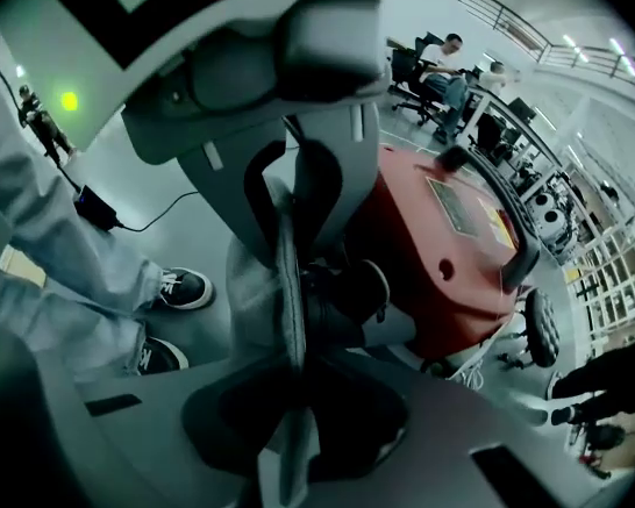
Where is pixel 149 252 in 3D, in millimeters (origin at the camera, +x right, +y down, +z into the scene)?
(-559, -7, 440)

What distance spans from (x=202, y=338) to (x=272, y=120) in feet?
1.631

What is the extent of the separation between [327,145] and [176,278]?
0.486 m

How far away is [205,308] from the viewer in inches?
16.02

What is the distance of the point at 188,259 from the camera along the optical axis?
0.459 m

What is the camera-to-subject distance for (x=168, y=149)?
60mm

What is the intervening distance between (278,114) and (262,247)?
79mm

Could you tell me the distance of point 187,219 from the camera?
0.520 metres

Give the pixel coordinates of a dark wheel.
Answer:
(541, 326)

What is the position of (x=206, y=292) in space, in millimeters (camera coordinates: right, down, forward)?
(-289, 100, 400)

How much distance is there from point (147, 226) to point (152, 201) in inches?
4.96

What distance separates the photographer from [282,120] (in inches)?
2.81

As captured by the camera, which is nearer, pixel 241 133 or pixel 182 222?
pixel 241 133

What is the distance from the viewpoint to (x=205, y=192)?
85 mm

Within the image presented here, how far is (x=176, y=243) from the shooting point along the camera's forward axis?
1.552 feet

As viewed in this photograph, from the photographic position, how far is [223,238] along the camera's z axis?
1.674 ft

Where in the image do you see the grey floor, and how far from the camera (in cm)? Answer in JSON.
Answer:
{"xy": [179, 177], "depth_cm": 60.2}

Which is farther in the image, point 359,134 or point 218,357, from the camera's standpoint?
point 218,357

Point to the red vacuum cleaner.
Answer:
(440,252)

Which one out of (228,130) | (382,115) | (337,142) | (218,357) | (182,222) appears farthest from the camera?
(382,115)
